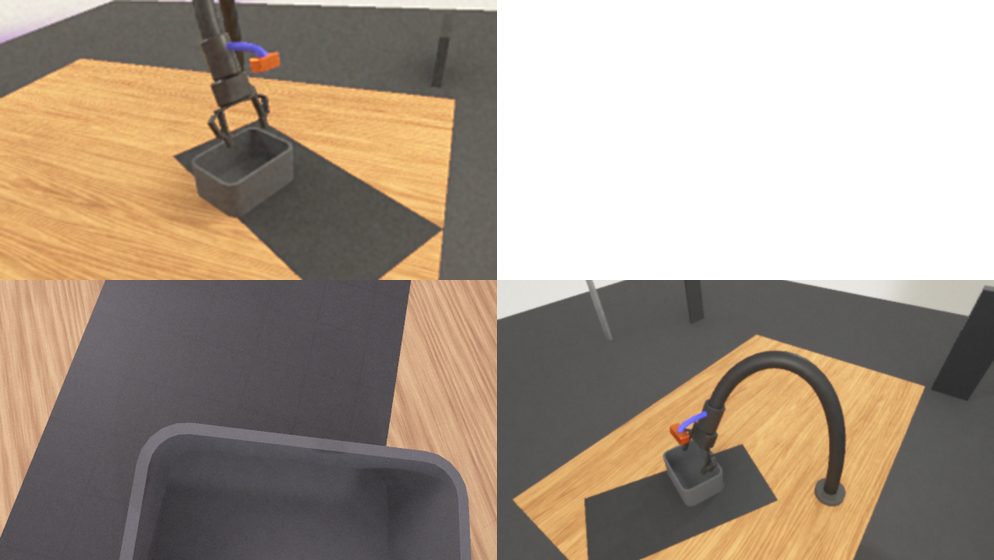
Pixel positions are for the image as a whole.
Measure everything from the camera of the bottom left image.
the bin at pixel (291, 499) observed depth - 23.5 centimeters
point (276, 513) depth - 23.2 centimeters
est. distance point (474, 484) to point (454, 357) - 11.0 centimeters
point (361, 444)-to-point (474, 484) depth gap - 8.3 centimeters
camera range gap point (454, 357) over point (443, 559) - 10.1 centimeters
point (429, 386) distance from viewpoint - 27.1 centimeters
